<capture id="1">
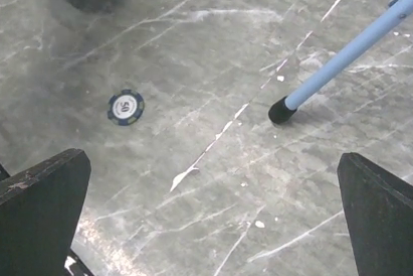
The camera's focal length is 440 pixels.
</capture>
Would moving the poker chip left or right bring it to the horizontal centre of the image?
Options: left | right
right
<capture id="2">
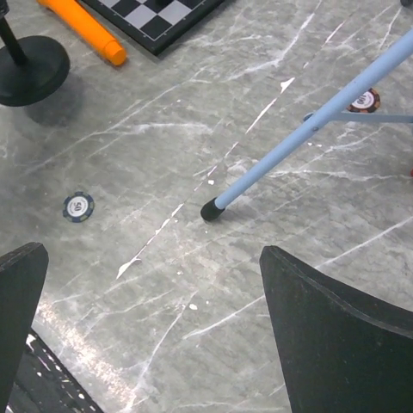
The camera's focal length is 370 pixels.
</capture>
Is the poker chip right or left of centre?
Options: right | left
left
